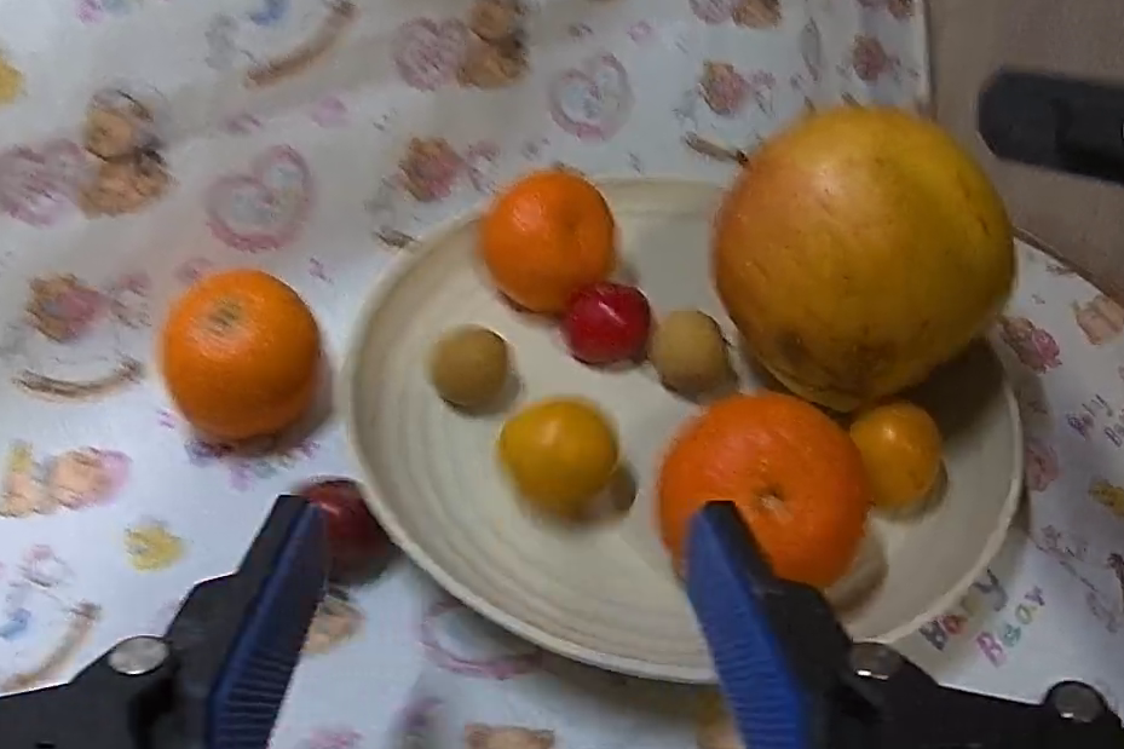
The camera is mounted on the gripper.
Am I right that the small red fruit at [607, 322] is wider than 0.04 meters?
nope
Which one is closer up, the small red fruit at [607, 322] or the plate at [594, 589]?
plate
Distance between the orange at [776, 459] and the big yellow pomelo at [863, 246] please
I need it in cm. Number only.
5.5
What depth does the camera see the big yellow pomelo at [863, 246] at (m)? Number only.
0.160
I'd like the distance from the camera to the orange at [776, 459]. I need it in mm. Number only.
148
